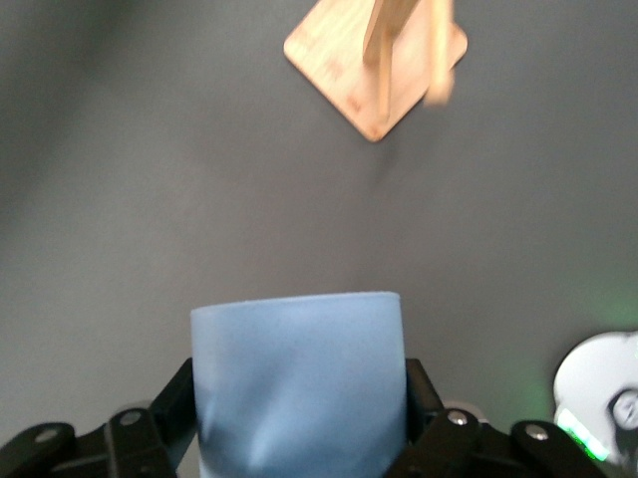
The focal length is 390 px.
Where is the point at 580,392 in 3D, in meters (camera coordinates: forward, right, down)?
(0.508, 0.344, 0.203)

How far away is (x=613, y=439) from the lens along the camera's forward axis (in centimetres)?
45.6

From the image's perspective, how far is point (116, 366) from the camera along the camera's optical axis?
580 mm

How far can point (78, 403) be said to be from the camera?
59.8 cm

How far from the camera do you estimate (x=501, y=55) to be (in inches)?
18.27

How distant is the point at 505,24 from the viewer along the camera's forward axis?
456mm

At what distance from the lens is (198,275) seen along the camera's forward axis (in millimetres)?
542

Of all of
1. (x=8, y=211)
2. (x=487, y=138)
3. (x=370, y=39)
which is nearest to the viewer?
(x=370, y=39)

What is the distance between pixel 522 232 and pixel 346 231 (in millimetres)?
236

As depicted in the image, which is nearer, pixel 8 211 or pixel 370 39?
pixel 370 39

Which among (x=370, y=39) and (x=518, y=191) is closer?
(x=370, y=39)

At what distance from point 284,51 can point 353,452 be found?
1.530ft

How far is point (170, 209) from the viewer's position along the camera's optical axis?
521mm

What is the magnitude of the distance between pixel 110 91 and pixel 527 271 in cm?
60.1

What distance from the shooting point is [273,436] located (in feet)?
0.356

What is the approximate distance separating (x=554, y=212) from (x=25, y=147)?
2.318 feet

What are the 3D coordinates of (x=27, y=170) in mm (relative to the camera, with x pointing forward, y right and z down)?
(514, -396, -94)

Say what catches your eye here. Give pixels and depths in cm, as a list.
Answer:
- cup [296, 349]: 10.9 cm
